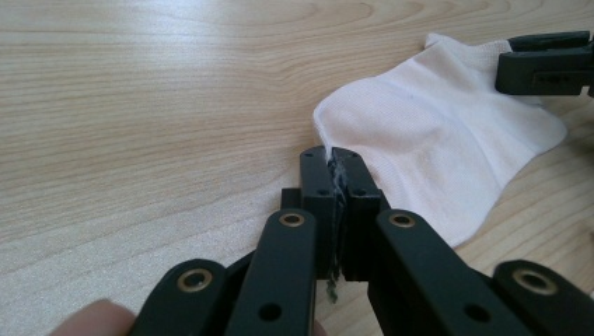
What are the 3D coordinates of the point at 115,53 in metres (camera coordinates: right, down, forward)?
(-0.070, -0.044, 0.117)

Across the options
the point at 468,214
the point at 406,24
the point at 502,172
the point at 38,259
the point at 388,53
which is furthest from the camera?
the point at 406,24

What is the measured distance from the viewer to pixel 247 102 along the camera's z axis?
0.124 meters

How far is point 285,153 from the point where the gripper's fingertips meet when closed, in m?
0.020

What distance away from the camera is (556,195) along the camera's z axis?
15.5 centimetres

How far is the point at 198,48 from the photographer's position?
0.131 meters

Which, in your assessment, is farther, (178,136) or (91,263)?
(178,136)

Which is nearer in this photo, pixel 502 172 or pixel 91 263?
pixel 91 263

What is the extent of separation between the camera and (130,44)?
0.399ft

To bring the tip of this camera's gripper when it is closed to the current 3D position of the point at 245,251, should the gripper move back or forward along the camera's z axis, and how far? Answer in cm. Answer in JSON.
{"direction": "back", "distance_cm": 1.8}

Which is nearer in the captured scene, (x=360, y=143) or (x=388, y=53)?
(x=360, y=143)

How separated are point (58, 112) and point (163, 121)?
0.105 ft

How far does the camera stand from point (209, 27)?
140mm

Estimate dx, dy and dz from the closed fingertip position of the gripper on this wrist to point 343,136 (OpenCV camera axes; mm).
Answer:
(8, -18, 3)

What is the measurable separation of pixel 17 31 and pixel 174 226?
94 millimetres

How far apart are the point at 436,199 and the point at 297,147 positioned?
57 mm

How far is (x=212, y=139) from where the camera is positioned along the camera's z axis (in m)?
0.111

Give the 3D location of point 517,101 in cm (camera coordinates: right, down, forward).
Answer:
(13.6, -4.0, 18.4)

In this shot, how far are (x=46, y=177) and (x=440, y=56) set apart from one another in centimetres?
18.8

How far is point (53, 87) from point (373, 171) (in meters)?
0.114

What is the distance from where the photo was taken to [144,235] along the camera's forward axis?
8.8 cm

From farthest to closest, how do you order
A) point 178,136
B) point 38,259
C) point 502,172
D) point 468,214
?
point 502,172
point 468,214
point 178,136
point 38,259

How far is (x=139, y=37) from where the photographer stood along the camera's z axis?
0.408 feet

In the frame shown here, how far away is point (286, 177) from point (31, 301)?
78mm

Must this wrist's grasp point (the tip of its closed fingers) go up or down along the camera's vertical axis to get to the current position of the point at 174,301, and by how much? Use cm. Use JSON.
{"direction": "down", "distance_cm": 1.7}

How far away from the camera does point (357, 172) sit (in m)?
0.086

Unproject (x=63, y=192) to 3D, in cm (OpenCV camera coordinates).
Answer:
(-6.7, 0.7, 8.7)
